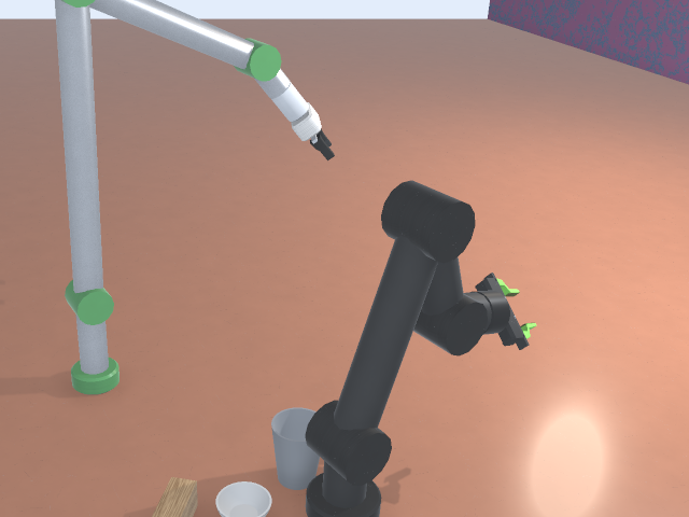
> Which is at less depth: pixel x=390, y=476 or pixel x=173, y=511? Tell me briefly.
Looks like pixel x=173, y=511.
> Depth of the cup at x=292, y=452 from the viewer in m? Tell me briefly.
About 1.18m.
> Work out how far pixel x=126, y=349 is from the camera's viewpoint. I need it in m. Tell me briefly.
Around 1.55m.
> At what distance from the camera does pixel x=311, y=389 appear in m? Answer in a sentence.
The camera is 1.47m from pixel x=311, y=389.
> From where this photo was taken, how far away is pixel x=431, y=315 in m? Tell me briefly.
Approximately 1.13m.
